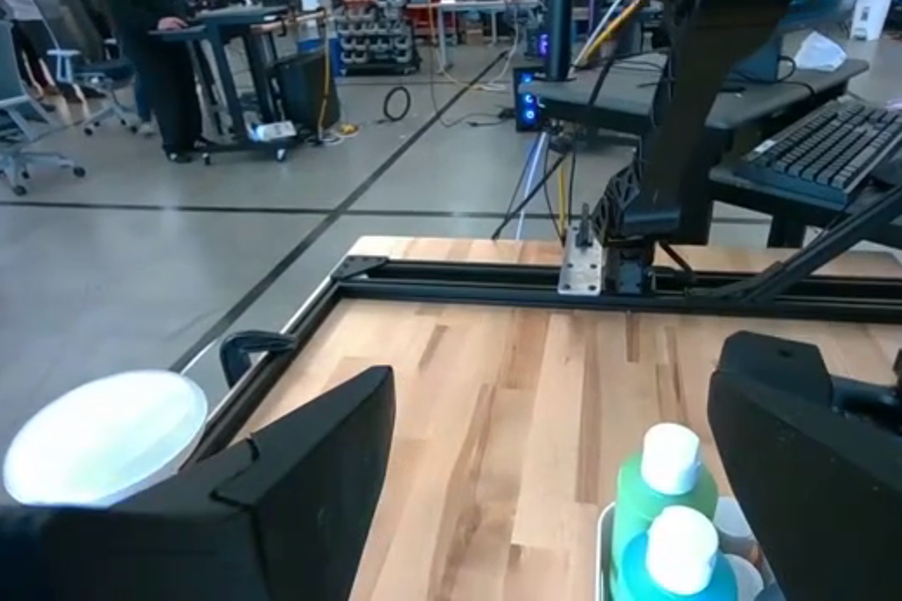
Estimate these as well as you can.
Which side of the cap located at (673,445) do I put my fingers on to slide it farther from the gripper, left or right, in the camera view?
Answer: left
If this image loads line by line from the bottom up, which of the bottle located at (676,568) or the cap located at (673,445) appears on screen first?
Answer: the bottle
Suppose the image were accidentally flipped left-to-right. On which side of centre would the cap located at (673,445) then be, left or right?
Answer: left
